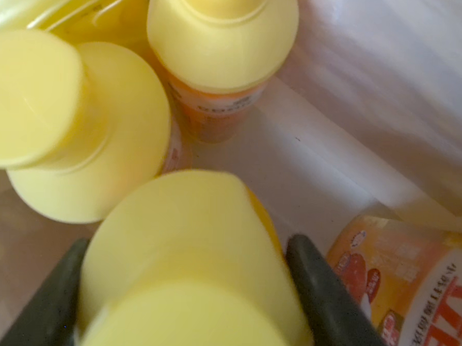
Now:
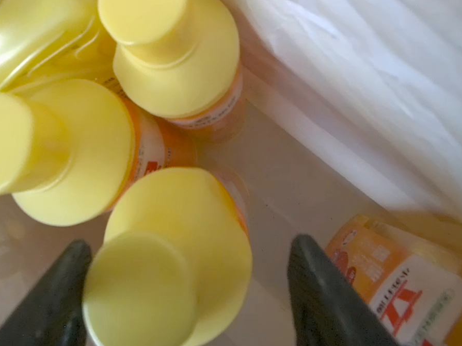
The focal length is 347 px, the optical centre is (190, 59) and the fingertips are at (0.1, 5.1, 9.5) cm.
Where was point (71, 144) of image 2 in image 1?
[108, 113]
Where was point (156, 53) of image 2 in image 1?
out of view
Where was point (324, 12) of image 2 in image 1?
out of view
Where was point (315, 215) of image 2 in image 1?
[315, 216]
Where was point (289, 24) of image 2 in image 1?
out of view
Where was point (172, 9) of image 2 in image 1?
out of view
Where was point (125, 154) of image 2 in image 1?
[165, 133]
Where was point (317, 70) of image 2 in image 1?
[407, 30]
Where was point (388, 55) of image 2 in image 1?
out of view
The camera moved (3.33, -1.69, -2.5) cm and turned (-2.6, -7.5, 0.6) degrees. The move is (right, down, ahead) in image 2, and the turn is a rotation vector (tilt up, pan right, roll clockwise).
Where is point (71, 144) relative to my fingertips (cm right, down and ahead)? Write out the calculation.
Match in image 1: (108, 113)
Lens distortion: small
Without the rotation = (108, 113) rotated by (2.6, 7.5, -0.6) degrees = (156, 97)
Shift in x = 156 - 71 = 85 px
Pixels from centre = 156 - 190 = -34 px
Depth = (focal length * move right - pixels from centre * move ahead) / shift = (347 * 3.33 - (-34) * (-2.5)) / 85 = (1155.51 - 85) / 85 = 1070.51 / 85 = 12.6 cm
Right of the camera ~ -4.3 cm
Down from the camera ~ 2.9 cm
Offset = (right, down, depth) - fingertips = (-4.3, 2.9, 12.6) - (0.1, 5.1, 9.5) = (-4.4, -2.2, 3.1) cm
Would closing now pinch that exact spot? no
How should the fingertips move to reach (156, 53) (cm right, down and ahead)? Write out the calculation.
Match in image 1: out of view, so can't triangulate
Estimated depth ~ 11.0 cm
Right of the camera = (x - centre x) * depth / focal length = (156 - 190) * 11.0 / 347 = -1.1 cm
Down from the camera = (y - centre y) * depth / focal length = (53 - 59) * 11.0 / 347 = -0.2 cm
Offset = (right, down, depth) - fingertips = (-1.1, -0.2, 11.0) - (0.1, 5.1, 9.5) = (-1.2, -5.3, 1.5) cm
Would closing now pinch that exact spot? no
